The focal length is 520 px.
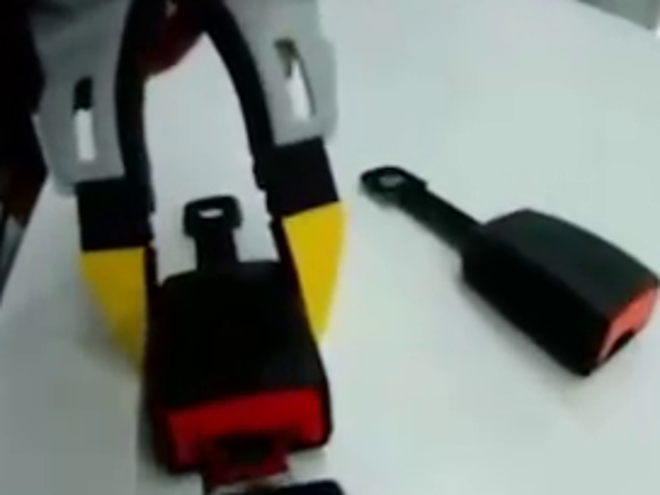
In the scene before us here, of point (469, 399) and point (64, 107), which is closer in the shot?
point (64, 107)

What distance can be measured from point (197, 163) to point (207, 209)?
0.214ft

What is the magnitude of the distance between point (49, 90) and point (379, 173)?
0.176m

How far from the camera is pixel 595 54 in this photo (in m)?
0.628

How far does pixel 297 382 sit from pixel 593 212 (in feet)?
0.715

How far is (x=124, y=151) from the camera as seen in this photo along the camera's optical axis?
0.491ft

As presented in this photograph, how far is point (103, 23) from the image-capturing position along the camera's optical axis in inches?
5.48

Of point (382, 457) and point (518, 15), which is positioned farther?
point (518, 15)

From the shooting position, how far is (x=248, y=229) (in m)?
0.243

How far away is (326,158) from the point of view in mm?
163

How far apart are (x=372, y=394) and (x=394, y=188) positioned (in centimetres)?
12.7

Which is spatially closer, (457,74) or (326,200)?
(326,200)

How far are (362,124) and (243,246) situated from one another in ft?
0.519

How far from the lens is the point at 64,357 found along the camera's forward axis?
0.575 feet

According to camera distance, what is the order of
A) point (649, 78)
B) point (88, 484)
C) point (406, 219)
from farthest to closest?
point (649, 78) → point (406, 219) → point (88, 484)

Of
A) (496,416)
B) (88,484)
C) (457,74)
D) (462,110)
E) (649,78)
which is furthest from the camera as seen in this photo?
(649,78)

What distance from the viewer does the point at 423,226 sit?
0.804 feet

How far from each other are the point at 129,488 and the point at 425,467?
0.298ft

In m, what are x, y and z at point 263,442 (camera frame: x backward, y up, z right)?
(-0.128, -0.052, -0.017)

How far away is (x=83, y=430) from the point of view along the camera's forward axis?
0.488 ft

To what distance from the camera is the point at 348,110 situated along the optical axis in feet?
1.221

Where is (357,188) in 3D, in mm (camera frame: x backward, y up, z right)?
(-274, 32, 15)

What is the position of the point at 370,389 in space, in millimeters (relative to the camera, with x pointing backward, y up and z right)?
(-166, -47, 14)
